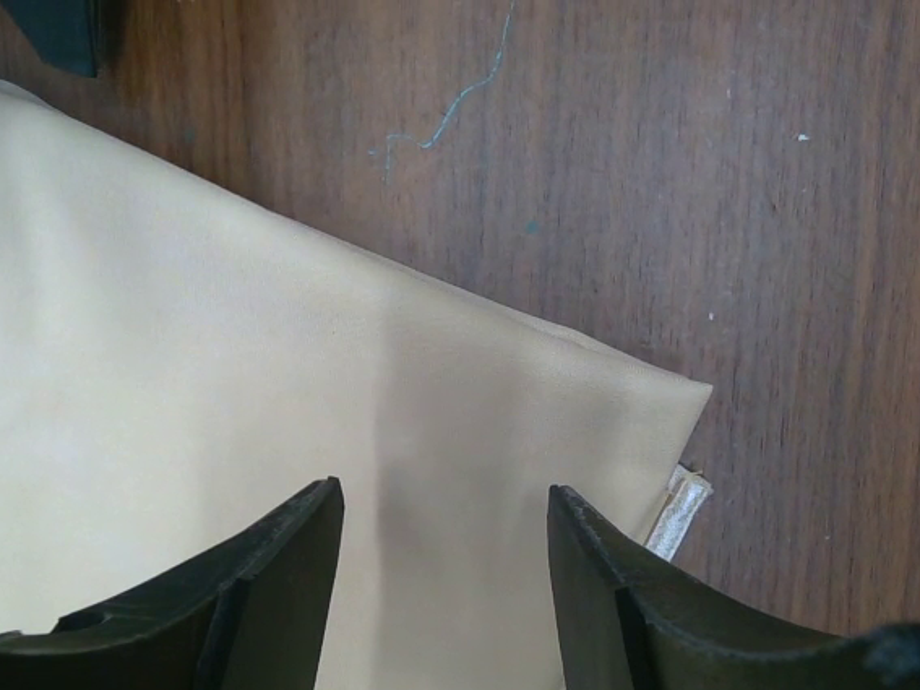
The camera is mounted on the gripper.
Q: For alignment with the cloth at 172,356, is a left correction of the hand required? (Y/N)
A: Y
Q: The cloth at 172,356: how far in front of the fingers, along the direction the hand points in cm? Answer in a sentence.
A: The axial distance from the jaws to the cloth at 172,356 is 5.2 cm.
